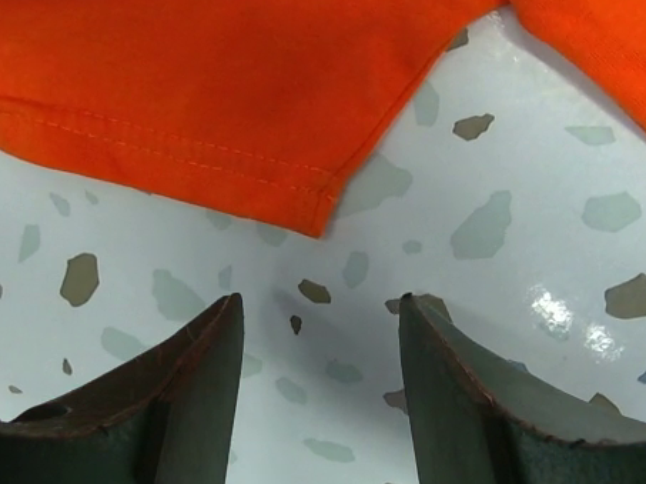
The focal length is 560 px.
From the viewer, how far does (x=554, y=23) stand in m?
0.127

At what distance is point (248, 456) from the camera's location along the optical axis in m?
0.188

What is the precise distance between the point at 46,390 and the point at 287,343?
0.092 metres

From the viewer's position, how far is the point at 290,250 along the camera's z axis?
165 millimetres

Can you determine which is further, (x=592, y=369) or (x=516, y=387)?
(x=592, y=369)

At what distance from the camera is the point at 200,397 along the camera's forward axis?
0.325 feet

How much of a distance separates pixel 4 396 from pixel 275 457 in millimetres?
102

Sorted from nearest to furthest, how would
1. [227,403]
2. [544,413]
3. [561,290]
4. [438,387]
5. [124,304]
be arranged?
[544,413], [438,387], [227,403], [561,290], [124,304]

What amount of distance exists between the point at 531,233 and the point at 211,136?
91 mm

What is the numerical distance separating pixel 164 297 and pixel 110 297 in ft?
0.063

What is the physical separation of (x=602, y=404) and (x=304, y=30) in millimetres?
133

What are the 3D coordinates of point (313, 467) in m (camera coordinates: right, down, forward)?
(-0.003, 0.074, 0.185)

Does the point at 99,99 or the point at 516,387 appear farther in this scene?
the point at 99,99

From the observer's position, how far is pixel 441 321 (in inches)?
4.81

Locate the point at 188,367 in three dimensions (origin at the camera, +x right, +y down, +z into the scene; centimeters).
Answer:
(-2.3, 2.1, 9.5)

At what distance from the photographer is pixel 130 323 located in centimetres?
18.2

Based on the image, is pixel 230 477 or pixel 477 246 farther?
pixel 230 477

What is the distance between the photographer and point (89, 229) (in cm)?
17.6

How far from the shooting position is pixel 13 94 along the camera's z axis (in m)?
0.162

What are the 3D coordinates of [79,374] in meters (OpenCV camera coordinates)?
(-0.084, 0.046, 0.192)

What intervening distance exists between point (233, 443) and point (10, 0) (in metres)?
0.148

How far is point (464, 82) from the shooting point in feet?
0.468

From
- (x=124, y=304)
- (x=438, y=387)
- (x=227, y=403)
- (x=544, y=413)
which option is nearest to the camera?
(x=544, y=413)
